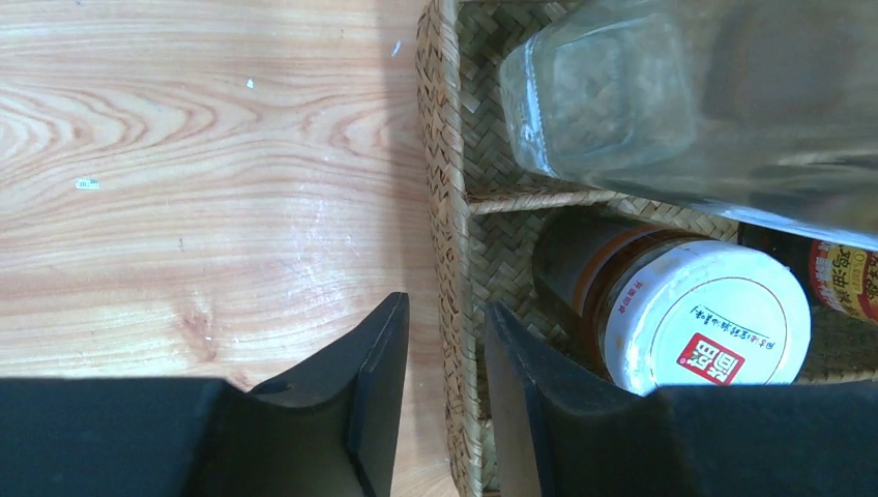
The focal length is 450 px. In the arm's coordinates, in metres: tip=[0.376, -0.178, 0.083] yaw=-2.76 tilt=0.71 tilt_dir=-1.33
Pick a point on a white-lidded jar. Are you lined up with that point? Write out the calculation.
White-lidded jar: at (686, 304)
Spot straight below the gripper: (431, 272)
Offset right in the image ≈ 0.066 m
Offset up in the image ≈ 0.009 m (measured in the arm's xy plane; from this camera angle, the point appears below the landing spot)
Image right, in the arm's axes = (cos(yaw), sin(yaw)) = (cos(-2.76), sin(-2.76)) = (-0.928, -0.372)
Image up, in the arm's axes = (-sin(yaw), cos(yaw)) = (0.372, -0.928)
Move = offset right × image right + offset up × image up = 0.066 × (-0.928, -0.372) + 0.009 × (0.372, -0.928) = (-0.058, -0.033) m
Goal = tip + move = (0.376, -0.178) + (-0.058, -0.033) = (0.318, -0.211) m
Distance to move = √((-0.058)² + (-0.033)²) = 0.067 m
Lined up (within 0.02 m)? 0.067 ≥ 0.02, so no
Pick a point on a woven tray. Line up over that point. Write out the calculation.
Woven tray: at (492, 201)
Spot straight below the gripper: (431, 272)
Offset right in the image ≈ 0.016 m
Offset up in the image ≈ 0.035 m
Image right, in the arm's axes = (cos(yaw), sin(yaw)) = (cos(-2.76), sin(-2.76)) = (-0.928, -0.372)
Image up, in the arm's axes = (-sin(yaw), cos(yaw)) = (0.372, -0.928)
Move = offset right × image right + offset up × image up = 0.016 × (-0.928, -0.372) + 0.035 × (0.372, -0.928) = (-0.002, -0.038) m
Goal = tip + move = (0.376, -0.178) + (-0.002, -0.038) = (0.374, -0.216) m
Distance to move = √((-0.002)² + (-0.038)²) = 0.038 m
Lined up already (within 0.02 m)? 0.038 ≥ 0.02, so no
